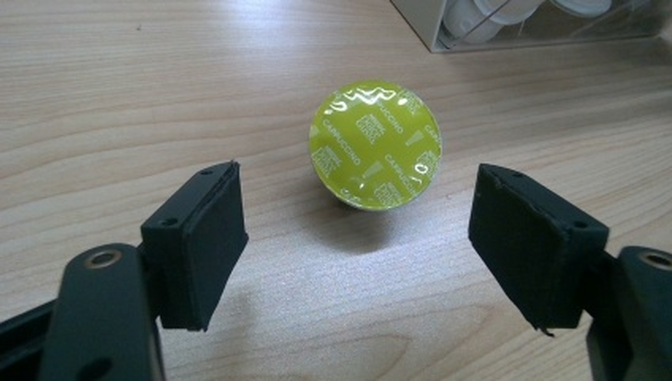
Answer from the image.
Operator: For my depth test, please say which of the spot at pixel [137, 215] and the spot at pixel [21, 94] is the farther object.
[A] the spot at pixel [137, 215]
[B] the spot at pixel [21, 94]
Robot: B
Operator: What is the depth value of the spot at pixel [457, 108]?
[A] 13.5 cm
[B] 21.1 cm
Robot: B
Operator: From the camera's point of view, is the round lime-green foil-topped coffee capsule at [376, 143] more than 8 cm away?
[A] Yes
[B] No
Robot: A
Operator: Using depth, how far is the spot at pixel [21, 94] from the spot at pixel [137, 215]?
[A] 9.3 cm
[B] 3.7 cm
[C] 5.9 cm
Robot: A
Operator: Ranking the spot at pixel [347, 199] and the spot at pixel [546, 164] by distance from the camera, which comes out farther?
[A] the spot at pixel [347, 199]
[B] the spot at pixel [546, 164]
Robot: B
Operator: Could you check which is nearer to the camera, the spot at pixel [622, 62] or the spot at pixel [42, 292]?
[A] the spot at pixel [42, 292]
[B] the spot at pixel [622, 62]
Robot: A
